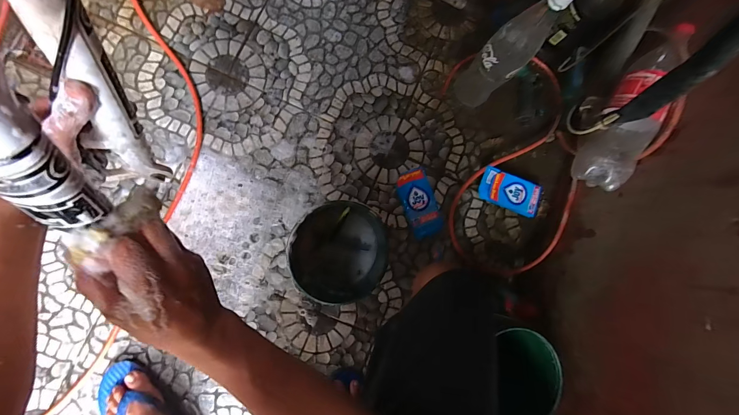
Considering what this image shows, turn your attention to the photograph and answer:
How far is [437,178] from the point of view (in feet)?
2.435

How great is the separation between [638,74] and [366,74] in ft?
1.722

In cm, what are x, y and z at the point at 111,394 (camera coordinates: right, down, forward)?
(-48.2, 34.9, 58.0)

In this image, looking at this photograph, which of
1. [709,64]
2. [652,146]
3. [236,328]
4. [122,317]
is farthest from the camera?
[652,146]

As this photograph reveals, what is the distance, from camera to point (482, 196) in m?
0.736

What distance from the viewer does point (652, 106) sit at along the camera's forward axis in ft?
1.470

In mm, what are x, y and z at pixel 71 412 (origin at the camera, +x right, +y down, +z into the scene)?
(-569, 390, 593)

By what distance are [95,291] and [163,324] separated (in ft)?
0.203

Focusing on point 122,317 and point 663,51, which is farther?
point 663,51

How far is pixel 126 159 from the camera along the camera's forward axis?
14.48 inches

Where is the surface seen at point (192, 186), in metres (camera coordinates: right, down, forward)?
(-0.376, -0.044, 0.661)

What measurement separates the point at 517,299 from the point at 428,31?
0.659 metres

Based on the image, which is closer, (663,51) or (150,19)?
(663,51)

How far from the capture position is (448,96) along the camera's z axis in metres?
0.759

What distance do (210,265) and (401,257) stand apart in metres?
0.410

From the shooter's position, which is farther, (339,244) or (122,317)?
(339,244)

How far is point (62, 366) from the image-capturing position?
599mm

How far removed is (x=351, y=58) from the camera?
740 millimetres

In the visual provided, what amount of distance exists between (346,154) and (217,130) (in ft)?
0.936

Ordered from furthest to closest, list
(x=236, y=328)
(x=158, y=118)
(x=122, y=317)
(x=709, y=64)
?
(x=158, y=118) → (x=709, y=64) → (x=236, y=328) → (x=122, y=317)

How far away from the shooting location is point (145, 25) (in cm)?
67.4

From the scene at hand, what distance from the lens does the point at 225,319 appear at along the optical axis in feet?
1.051

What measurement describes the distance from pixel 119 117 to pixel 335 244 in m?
0.417
